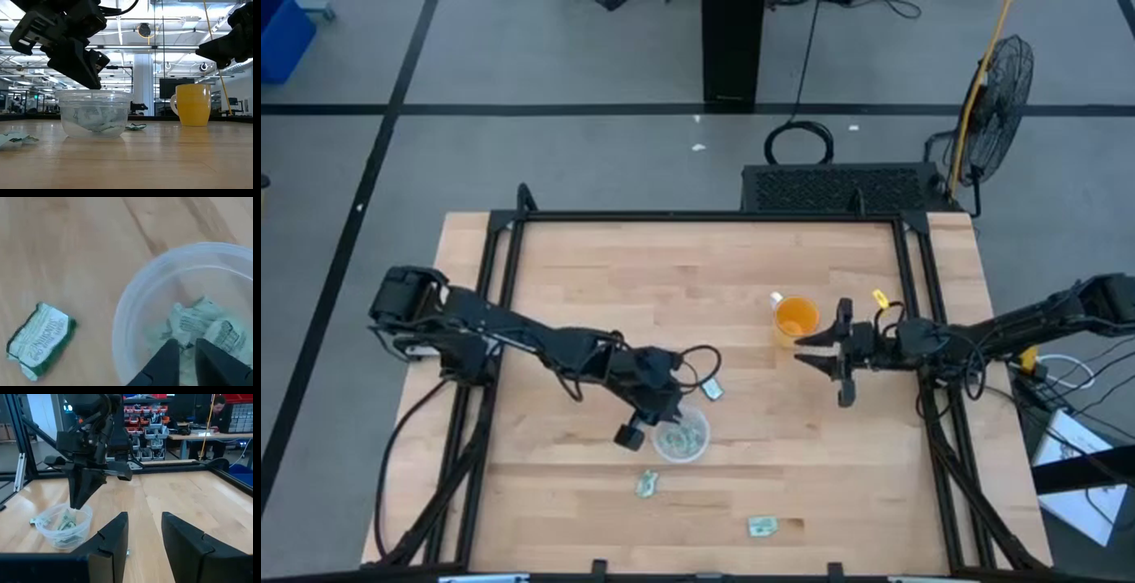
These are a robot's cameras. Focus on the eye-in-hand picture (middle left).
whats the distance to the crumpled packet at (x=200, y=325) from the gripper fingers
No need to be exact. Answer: Right now, the crumpled packet at (x=200, y=325) is 5 centimeters from the gripper tips.
